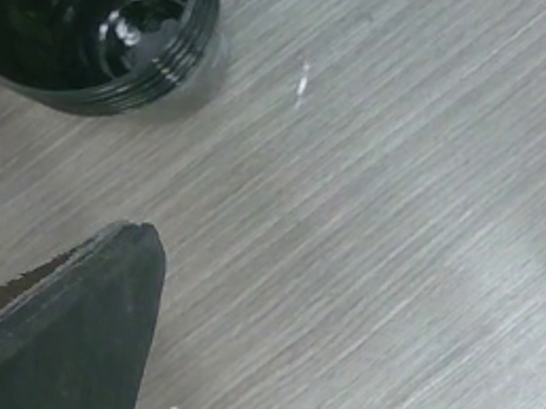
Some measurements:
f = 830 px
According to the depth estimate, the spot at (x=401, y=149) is 39.4 centimeters from the camera.
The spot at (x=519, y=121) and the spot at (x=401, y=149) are 5.9 centimeters apart.
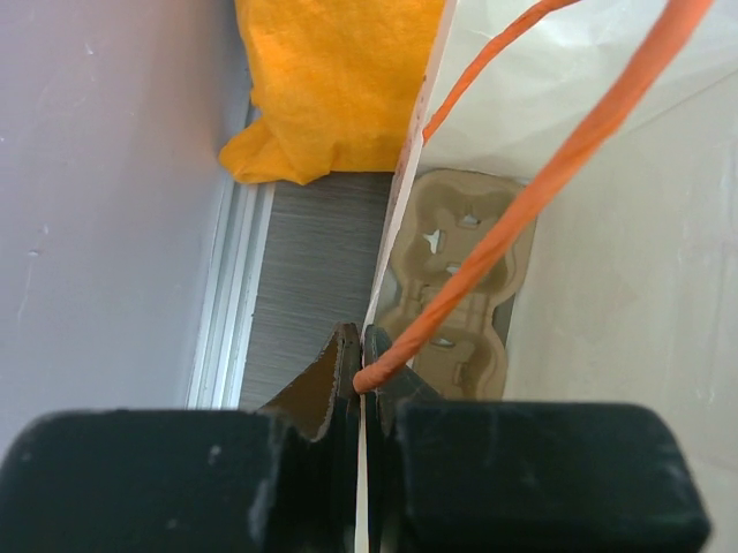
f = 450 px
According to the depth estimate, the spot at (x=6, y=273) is 25.3 centimeters from the camera.
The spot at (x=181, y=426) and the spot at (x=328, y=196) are 40.2 centimeters apart.
